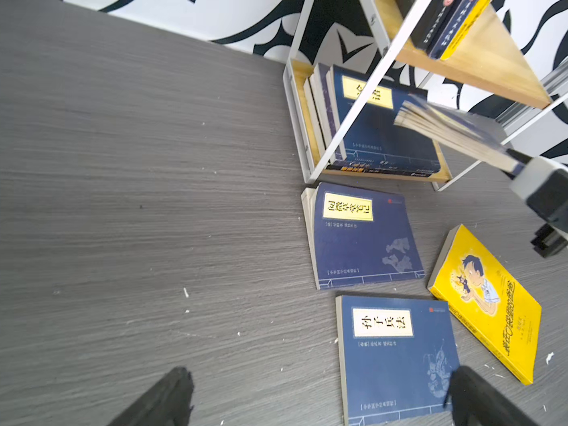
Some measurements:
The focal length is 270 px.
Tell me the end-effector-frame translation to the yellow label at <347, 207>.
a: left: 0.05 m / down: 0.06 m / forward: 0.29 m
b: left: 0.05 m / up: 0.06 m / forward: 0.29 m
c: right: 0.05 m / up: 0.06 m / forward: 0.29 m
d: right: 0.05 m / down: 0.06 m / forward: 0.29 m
d: right: 0.05 m / down: 0.06 m / forward: 0.29 m
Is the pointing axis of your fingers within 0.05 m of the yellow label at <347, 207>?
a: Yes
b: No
b: No
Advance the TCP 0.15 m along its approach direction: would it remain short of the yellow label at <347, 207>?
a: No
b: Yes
b: Yes
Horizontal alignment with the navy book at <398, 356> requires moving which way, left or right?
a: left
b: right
b: right
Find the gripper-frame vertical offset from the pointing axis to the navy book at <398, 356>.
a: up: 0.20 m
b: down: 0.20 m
b: down: 0.20 m
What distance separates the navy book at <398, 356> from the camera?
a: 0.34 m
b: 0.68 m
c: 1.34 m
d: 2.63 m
a: 0.34 m
